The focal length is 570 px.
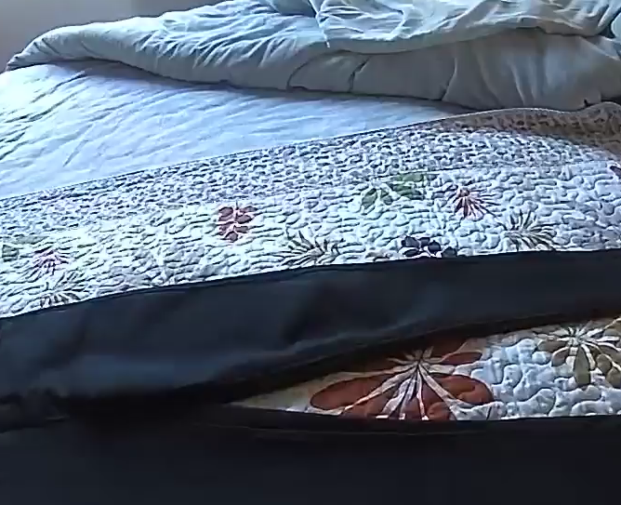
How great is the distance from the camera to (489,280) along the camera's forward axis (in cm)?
63.0

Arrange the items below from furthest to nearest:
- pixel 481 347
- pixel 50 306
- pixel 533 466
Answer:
pixel 50 306, pixel 481 347, pixel 533 466

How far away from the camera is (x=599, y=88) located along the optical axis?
0.871 meters

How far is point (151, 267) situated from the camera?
0.725 meters

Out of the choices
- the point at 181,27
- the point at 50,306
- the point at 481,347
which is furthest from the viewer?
the point at 181,27

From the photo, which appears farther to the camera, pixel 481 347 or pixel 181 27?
pixel 181 27

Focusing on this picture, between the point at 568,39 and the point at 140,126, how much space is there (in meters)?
0.858

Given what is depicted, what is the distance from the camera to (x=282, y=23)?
1339mm

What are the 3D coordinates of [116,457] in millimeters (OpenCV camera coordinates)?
(-184, 183, 485)

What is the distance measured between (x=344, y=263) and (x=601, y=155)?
0.498 m

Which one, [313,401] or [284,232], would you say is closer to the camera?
[313,401]

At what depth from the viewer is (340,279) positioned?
651mm

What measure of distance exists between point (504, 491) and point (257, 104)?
3.133 feet

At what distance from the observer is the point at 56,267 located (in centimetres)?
75.9

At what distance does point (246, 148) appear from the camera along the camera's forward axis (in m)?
1.003

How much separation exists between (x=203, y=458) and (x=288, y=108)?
0.813 meters

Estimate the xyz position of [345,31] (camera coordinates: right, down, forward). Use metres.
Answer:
(0.064, -0.466, 1.130)

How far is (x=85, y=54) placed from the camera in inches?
59.69

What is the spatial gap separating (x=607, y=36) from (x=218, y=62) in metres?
0.832

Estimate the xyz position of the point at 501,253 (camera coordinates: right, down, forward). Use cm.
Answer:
(23.1, -0.4, 67.0)

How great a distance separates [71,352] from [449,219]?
0.498 meters

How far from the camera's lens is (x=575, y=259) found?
65.0 cm

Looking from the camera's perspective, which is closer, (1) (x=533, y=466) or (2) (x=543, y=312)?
(1) (x=533, y=466)
